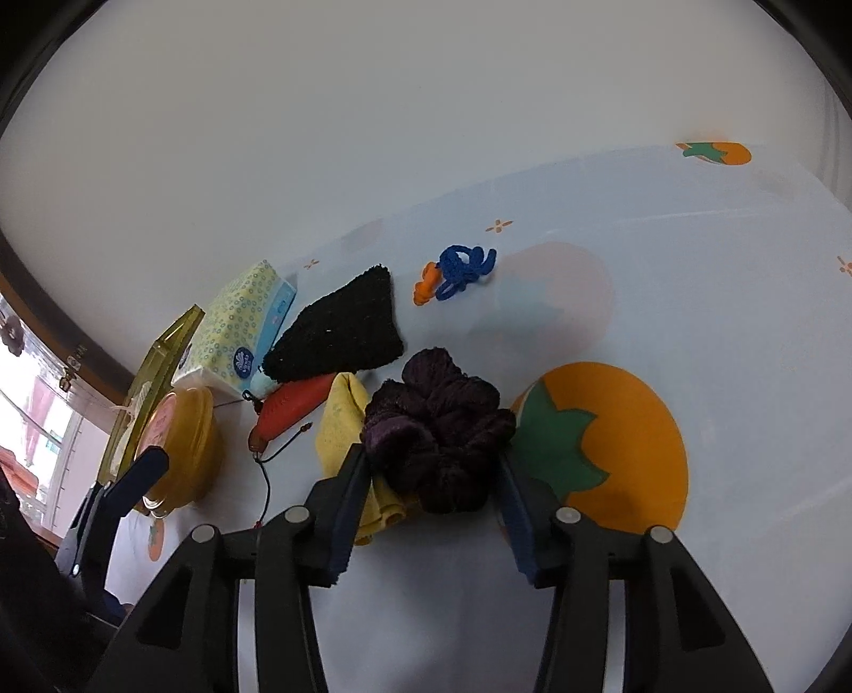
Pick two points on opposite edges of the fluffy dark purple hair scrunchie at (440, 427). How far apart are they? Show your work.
True size ≈ 5.4 cm
Opposite edges: (393, 492), (479, 378)
Size in pixels = √((479 − 393)² + (492 − 378)²) = 143 px
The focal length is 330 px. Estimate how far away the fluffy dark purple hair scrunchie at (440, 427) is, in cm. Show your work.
Distance from the camera = focal length × true size ÷ size in pixels = 330 × 5.4 ÷ 143 = 12.5 cm
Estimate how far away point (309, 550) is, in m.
0.070
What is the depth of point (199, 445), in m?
0.191
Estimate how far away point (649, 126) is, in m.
0.205
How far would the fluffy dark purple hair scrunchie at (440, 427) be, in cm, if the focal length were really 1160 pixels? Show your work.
Distance from the camera = focal length × true size ÷ size in pixels = 1160 × 5.4 ÷ 143 = 43.8 cm
